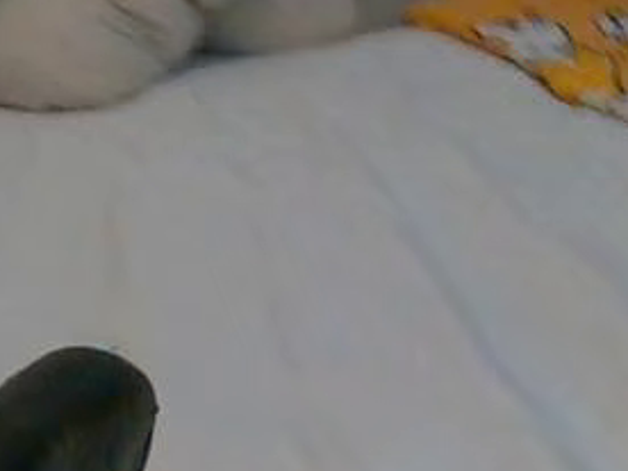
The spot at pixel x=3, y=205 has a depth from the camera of 737 mm.
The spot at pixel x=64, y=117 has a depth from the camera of 929 mm.
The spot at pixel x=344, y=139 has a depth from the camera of 827 mm.
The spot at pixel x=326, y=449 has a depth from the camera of 431 mm.
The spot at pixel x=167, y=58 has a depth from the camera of 1031 mm.
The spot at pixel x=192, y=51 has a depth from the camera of 1087 mm.
